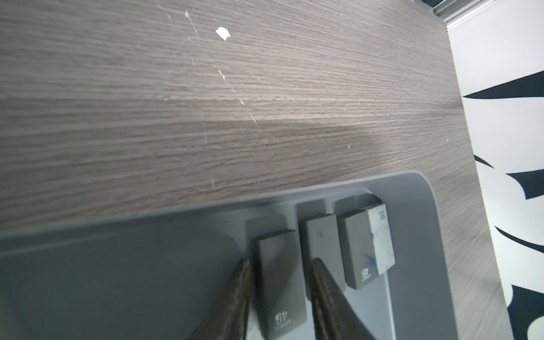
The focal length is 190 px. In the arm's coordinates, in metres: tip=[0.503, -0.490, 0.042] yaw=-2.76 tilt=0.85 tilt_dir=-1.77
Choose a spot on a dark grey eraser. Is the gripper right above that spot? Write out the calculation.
Dark grey eraser: at (280, 282)
Going straight down, the gripper lands at: (277, 271)
Error right in the picture ≈ 0.000 m
Error up in the picture ≈ -0.004 m
Picture right, in the arm's axes = (cos(yaw), sin(yaw)) = (cos(-2.76), sin(-2.76)) = (-0.928, -0.372)
Picture up, in the arm's axes = (-sin(yaw), cos(yaw)) = (0.372, -0.928)
Move = error right × picture right + error up × picture up = 0.000 × (-0.928, -0.372) + (-0.004) × (0.372, -0.928) = (-0.001, 0.004) m
New position = tip + move = (0.503, -0.490) + (-0.001, 0.004) = (0.502, -0.486) m
Length of the move = √((-0.001)² + 0.004²) = 0.004 m
Lined up (within 0.02 m)? 0.004 < 0.02, so yes
